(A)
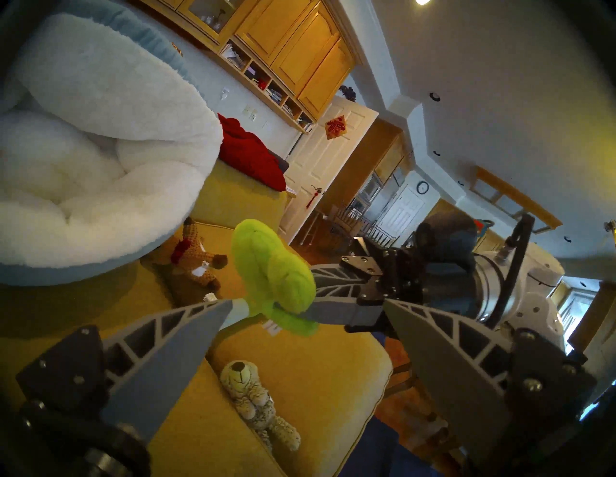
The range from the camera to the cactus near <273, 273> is 0.5 feet.
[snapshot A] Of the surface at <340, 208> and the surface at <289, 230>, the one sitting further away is the surface at <340, 208>.
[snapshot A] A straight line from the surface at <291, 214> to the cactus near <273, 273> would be 9.3 feet long.
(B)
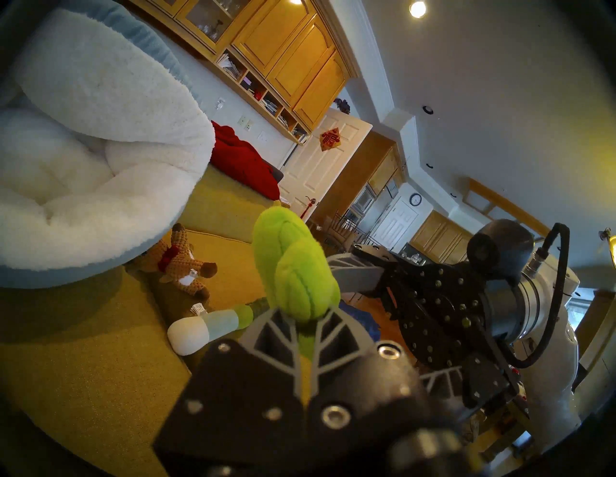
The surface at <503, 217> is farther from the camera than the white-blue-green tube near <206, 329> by 10.5 feet.
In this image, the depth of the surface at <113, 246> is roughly 0.8 feet.
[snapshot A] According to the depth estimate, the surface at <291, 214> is 9.6 feet from the camera.
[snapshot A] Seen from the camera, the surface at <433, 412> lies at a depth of 5.7 feet.
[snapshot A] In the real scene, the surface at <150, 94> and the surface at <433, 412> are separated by 8.4 feet, point to point.
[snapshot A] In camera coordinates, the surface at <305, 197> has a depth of 9.5 feet.
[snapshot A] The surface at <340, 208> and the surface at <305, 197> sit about 3.5 feet from each other.
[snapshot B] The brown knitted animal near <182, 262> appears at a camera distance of 1.3 feet.
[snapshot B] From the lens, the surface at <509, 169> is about 8.3 feet away.
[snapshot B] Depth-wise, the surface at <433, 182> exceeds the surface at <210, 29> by 10.8 feet.
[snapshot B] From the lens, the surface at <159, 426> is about 0.7 feet away.
